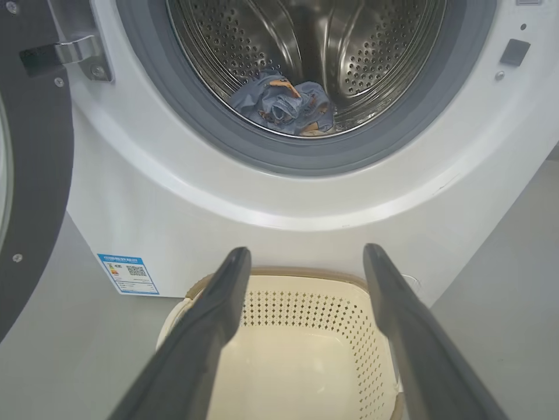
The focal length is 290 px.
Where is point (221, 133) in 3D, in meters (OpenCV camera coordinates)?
(-0.059, -0.078, 0.300)

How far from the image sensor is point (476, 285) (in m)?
0.540

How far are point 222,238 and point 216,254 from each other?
0.118ft

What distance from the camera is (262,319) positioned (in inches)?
18.17

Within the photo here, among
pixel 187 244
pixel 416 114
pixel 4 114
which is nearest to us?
pixel 4 114

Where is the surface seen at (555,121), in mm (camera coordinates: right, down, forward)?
(265, -85, 234)

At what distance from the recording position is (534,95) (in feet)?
0.740

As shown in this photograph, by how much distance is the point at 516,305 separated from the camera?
505mm

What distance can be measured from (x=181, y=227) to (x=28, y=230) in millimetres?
155

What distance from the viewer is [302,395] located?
0.402 m

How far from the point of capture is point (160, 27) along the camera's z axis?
0.806 feet

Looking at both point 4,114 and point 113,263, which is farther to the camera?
point 113,263

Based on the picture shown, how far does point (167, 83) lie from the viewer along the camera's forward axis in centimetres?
26.8

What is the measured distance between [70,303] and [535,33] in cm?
69.7

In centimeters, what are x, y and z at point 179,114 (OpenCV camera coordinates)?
(-9.7, -9.3, 28.6)

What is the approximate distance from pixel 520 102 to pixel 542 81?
0.024 meters

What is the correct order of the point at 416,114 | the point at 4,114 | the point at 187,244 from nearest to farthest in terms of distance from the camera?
the point at 4,114, the point at 416,114, the point at 187,244

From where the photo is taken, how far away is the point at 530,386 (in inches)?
15.66

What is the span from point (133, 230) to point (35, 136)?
183mm

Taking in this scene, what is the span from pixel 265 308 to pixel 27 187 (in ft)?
1.064

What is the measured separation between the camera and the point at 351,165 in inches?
12.23

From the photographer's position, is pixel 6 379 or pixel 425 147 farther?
pixel 6 379
